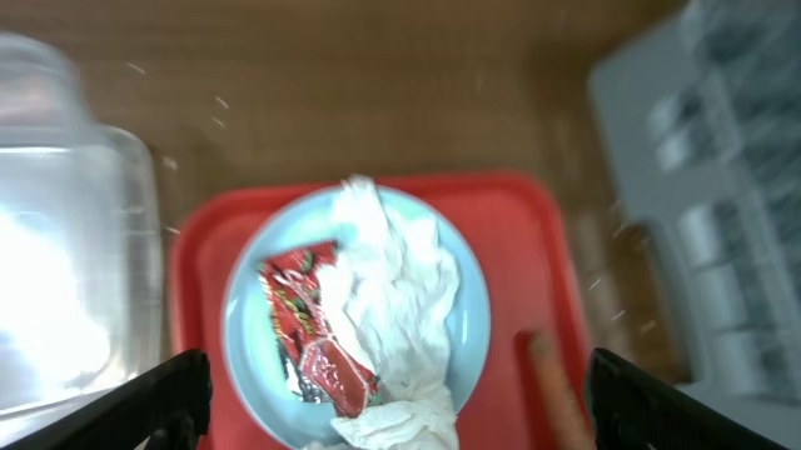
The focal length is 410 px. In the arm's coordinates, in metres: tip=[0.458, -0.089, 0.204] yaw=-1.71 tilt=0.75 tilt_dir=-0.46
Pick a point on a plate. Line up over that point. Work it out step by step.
Plate: pixel (295, 420)
Going straight down, the gripper lands at: (319, 341)
Gap right in the image ~ -0.012 m
Gap up in the image ~ -0.050 m
Image right, in the arm's axes = (cos(yaw), sin(yaw)) = (cos(-1.71), sin(-1.71)) = (-0.139, -0.990)
Image up, in the arm's axes = (-sin(yaw), cos(yaw)) = (0.990, -0.139)
Move = gap right * image right + gap up * image up = -0.012 * (-0.139, -0.990) + (-0.050) * (0.990, -0.139) = (-0.048, 0.019) m
New position = tip + move = (0.458, -0.089) + (-0.048, 0.019) = (0.410, -0.070) m
Length of the move = sqrt((-0.048)**2 + 0.019**2) = 0.052 m
Lined up to begin with (within 0.02 m)? 0.052 >= 0.02, so no
